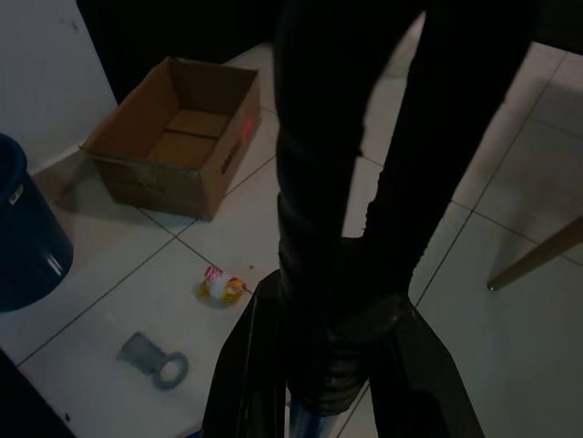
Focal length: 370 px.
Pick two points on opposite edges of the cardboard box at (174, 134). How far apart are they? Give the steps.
True span ≈ 37.8 cm
Edges: (105, 121), (247, 148)
Span in pixels = √((247 - 105)² + (148 - 121)²) = 145 px
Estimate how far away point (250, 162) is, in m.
1.10
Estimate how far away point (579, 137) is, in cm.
123.8
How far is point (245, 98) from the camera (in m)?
1.00
